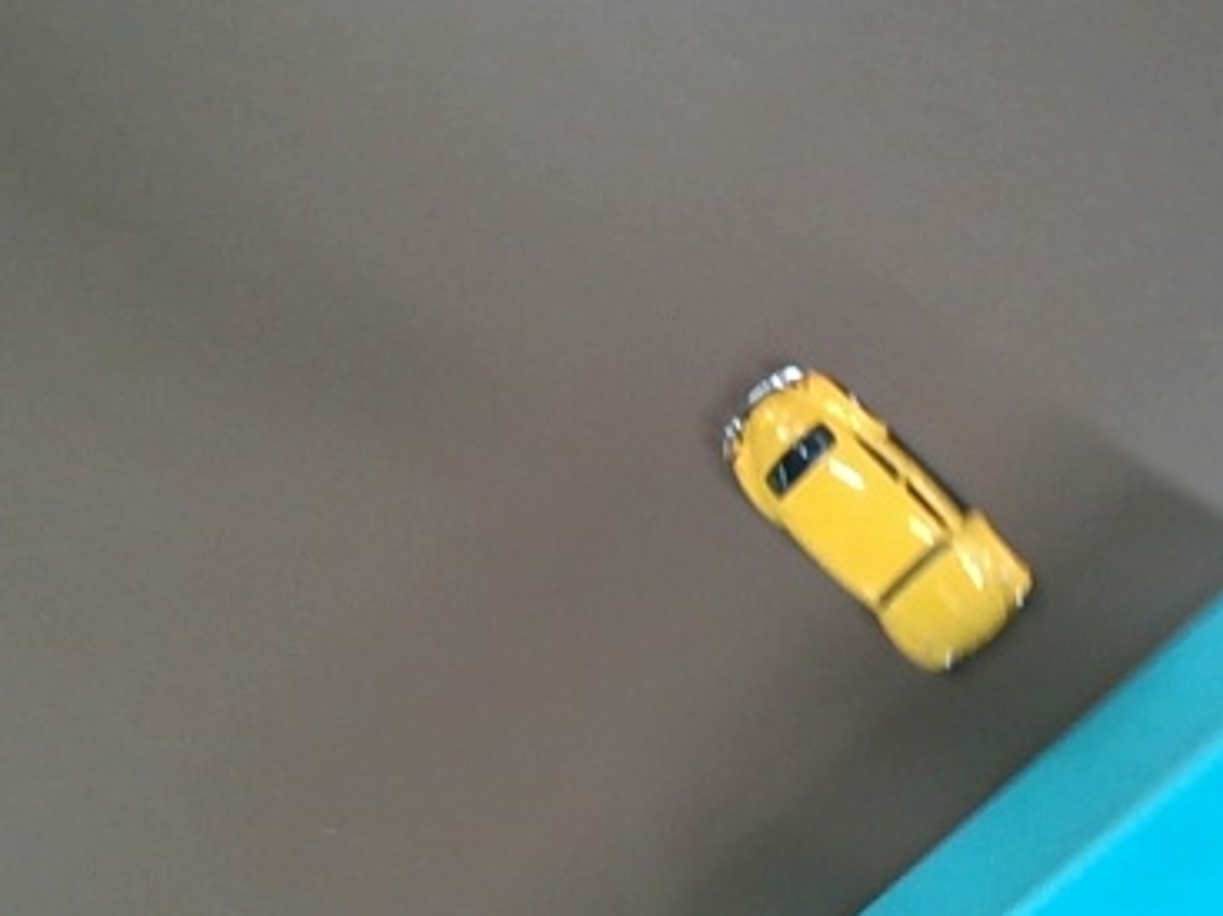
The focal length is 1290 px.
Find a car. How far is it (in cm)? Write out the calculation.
Position in the image: (874, 517)
Opposite edges: (749, 393), (994, 637)
Apparent size = √((994 - 749)² + (637 - 393)²) = 346 px
Physical size ≈ 11.1 cm
Depth = focal length × physical size / apparent size = 1290 × 11.1 / 346 = 41.4 cm
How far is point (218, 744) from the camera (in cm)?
47.9
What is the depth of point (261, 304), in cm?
42.9
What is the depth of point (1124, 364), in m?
0.402
